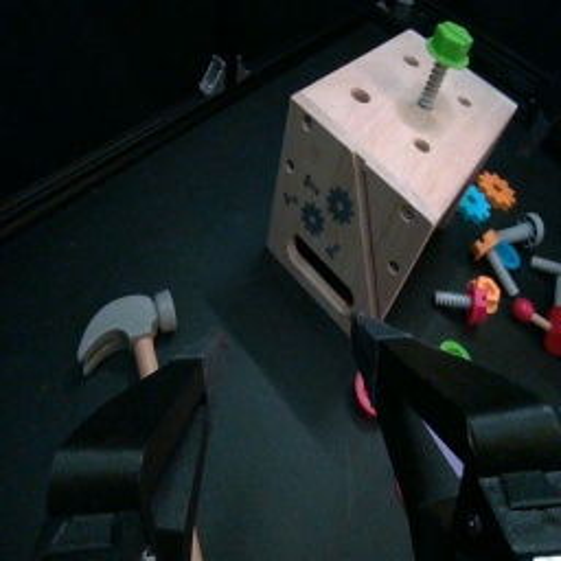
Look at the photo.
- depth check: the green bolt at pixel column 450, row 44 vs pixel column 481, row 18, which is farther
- Ranking the green bolt at pixel column 450, row 44 and pixel column 481, row 18 by depth, the farther comes out as pixel column 481, row 18.
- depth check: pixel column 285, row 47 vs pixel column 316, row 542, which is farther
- Ranking pixel column 285, row 47 and pixel column 316, row 542 by depth, the farther comes out as pixel column 285, row 47.
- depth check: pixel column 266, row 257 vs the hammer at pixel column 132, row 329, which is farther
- Ranking pixel column 266, row 257 and the hammer at pixel column 132, row 329 by depth, the farther comes out as pixel column 266, row 257.
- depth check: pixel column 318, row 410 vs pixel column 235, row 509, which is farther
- Ranking pixel column 318, row 410 and pixel column 235, row 509 by depth, the farther comes out as pixel column 318, row 410.
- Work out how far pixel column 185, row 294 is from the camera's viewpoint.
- The camera is separated from pixel column 185, row 294 by 296 millimetres.
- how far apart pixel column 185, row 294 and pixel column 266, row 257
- Pixel column 185, row 294 and pixel column 266, row 257 sit about 80 millimetres from each other.
